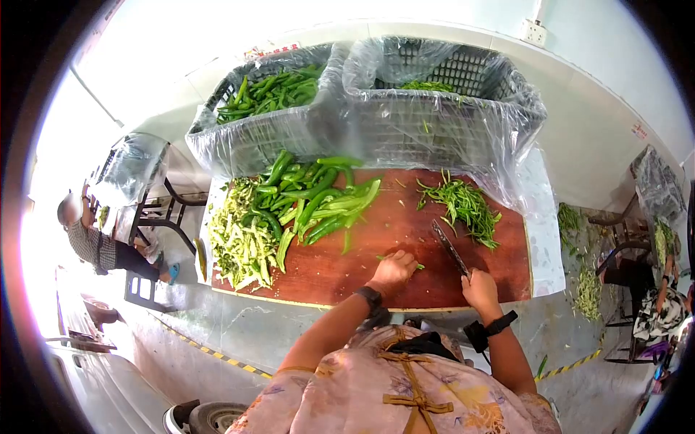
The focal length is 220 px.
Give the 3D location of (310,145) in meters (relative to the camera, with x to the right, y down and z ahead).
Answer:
(-0.151, -0.221, 0.545)

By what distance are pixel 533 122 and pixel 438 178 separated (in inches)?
13.27

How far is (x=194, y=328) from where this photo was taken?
1146 mm

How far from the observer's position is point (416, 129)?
1.665 feet

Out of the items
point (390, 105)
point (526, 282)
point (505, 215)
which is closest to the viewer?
point (390, 105)

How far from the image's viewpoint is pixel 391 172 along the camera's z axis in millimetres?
650

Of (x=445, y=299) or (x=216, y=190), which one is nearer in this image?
(x=445, y=299)

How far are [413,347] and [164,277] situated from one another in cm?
210.9

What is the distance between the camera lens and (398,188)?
0.63 meters

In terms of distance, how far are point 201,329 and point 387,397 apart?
5.395ft

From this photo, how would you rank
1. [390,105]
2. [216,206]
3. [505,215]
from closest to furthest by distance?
[390,105] < [505,215] < [216,206]

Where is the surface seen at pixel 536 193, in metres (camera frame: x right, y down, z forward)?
(0.573, -0.122, 0.586)

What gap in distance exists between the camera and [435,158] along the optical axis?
24.28 inches

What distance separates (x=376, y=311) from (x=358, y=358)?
0.20 meters

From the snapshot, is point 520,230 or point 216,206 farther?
point 216,206

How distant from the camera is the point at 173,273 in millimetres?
1289

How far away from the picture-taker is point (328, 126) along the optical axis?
1.605ft

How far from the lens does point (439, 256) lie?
1.850 ft

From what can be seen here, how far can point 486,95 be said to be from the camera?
611mm

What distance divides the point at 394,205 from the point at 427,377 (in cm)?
46.0

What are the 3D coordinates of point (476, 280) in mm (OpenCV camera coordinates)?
(235, 109, 431)

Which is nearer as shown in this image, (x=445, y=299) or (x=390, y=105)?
(x=390, y=105)

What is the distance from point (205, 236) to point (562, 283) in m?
1.21
